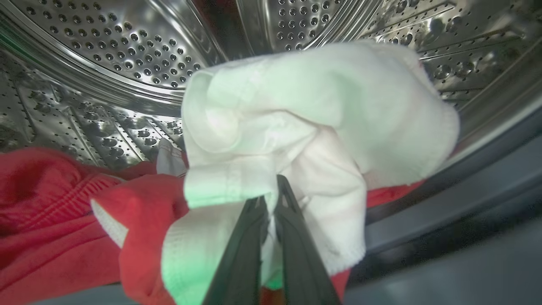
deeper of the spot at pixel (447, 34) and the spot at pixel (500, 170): The spot at pixel (447, 34)
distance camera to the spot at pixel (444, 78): 222 millimetres
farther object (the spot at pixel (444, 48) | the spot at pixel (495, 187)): The spot at pixel (444, 48)
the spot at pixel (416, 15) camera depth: 236 millimetres
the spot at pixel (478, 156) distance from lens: 194 millimetres
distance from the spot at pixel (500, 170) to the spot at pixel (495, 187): 16 millimetres
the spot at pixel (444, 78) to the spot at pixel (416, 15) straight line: 84 millimetres
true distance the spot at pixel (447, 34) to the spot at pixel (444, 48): 14 millimetres
